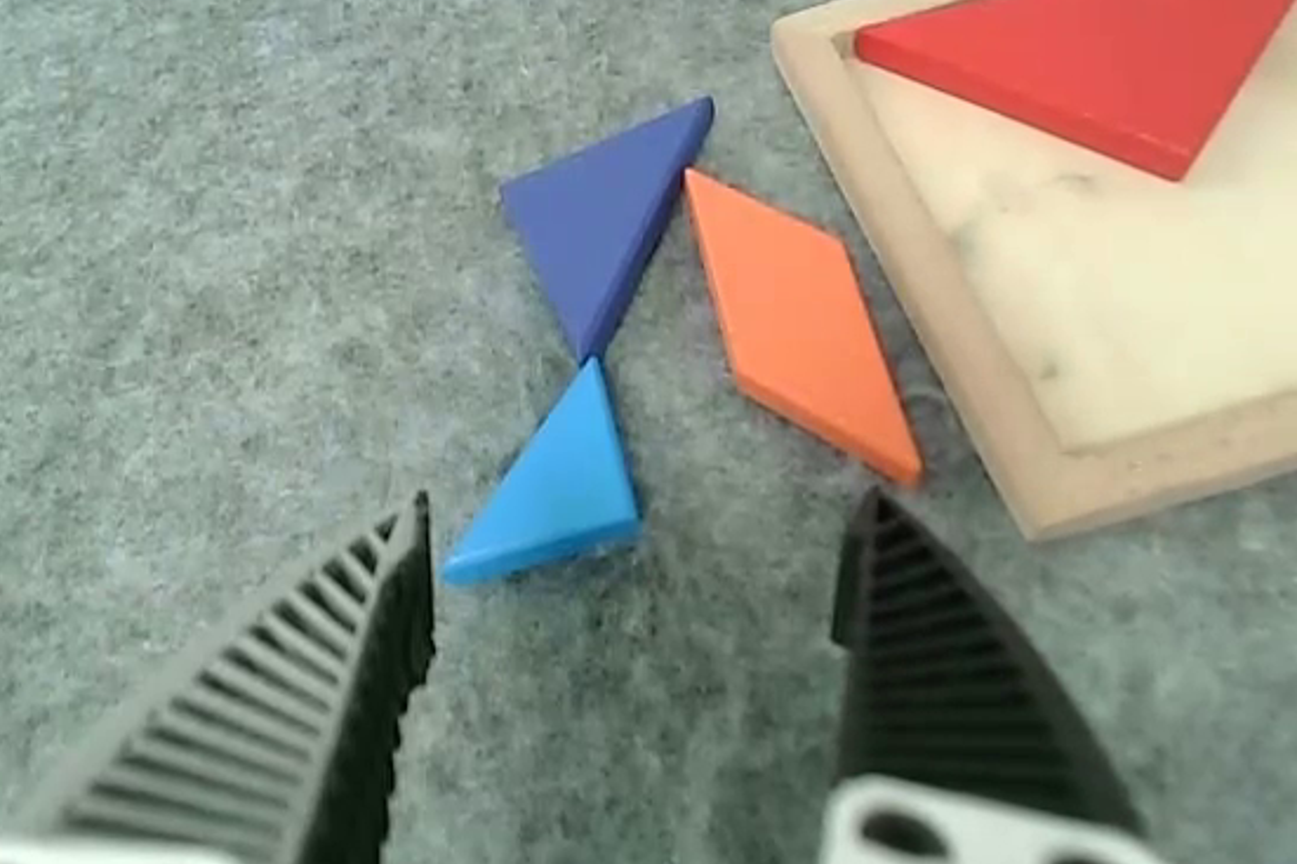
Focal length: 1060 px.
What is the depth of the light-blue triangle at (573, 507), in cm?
18.1
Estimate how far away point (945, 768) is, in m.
0.086
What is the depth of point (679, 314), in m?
0.203
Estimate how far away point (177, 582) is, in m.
0.194
